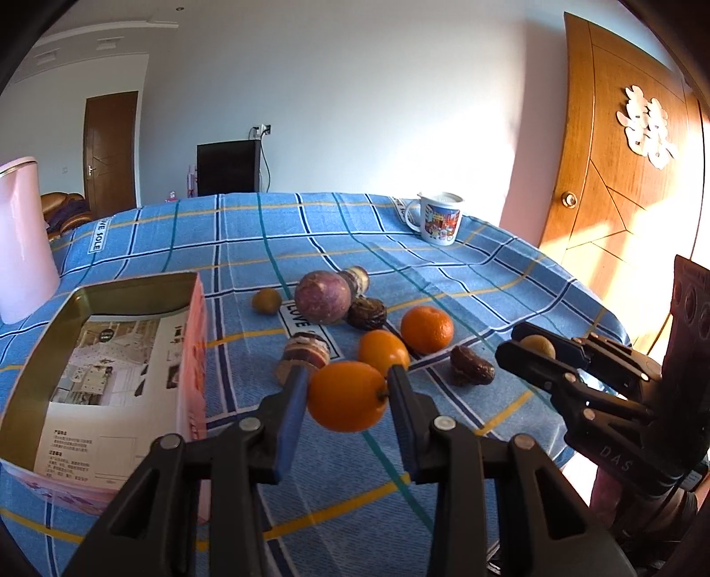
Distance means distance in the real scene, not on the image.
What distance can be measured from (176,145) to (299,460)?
3157 mm

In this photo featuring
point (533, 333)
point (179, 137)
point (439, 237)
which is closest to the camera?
point (533, 333)

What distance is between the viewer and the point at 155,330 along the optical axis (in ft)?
0.670

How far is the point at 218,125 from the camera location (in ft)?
5.497

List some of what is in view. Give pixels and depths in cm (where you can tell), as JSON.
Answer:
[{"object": "printed mug", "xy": [438, 218], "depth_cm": 48.4}, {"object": "purple round fruit", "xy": [321, 296], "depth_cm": 22.6}, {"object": "wooden door", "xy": [622, 177]}, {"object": "small brown fruit", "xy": [266, 302], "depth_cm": 24.5}, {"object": "open pink tin box", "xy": [113, 368]}]

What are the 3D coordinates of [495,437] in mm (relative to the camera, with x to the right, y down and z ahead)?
(106, 96, 156)

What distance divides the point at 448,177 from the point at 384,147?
0.356 meters

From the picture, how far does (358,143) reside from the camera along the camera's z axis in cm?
123.7

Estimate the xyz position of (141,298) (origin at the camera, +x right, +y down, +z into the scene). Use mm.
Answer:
(-198, -5, 207)

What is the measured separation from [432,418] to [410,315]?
0.499 feet

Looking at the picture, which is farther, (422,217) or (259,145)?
(259,145)

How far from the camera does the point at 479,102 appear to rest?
838 millimetres

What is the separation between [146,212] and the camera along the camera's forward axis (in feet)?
1.192

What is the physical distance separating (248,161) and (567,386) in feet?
5.809

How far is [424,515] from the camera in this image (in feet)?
0.361

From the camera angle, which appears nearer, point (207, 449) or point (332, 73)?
point (207, 449)

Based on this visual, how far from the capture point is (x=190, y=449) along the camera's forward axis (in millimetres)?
65

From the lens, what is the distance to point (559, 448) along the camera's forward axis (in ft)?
0.460
